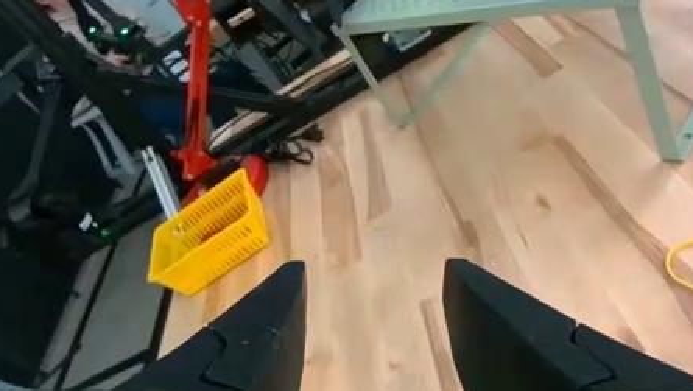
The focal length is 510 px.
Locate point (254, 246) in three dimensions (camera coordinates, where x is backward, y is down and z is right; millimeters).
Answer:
(-607, 62, -111)

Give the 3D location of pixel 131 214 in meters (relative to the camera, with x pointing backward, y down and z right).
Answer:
(-0.888, 0.033, -0.380)

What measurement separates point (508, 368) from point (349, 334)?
0.390 m

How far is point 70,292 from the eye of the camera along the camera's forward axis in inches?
120.08

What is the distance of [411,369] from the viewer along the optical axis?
1.295ft

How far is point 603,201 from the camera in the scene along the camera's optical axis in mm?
404

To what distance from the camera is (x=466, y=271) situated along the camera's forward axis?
3.90 inches

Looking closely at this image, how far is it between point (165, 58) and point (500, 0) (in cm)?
174.9

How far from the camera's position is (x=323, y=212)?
60.1 cm

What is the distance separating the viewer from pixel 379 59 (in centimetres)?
72.6

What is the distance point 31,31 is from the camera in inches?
26.06

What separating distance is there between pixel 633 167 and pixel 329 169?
0.358 meters

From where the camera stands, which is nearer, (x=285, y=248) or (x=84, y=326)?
(x=285, y=248)

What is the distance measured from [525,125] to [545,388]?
0.483m

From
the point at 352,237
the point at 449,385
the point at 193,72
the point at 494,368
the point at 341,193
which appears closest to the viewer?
the point at 494,368

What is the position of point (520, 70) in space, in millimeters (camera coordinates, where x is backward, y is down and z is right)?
(-580, -141, 197)

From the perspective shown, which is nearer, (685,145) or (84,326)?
(685,145)

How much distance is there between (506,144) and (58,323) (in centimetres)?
308.4

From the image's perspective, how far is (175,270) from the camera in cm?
58.9

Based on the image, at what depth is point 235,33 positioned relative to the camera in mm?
561

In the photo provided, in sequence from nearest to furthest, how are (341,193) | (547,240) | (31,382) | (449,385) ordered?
(449,385) < (547,240) < (341,193) < (31,382)

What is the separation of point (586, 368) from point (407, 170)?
0.511 meters

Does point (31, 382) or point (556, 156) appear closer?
point (556, 156)
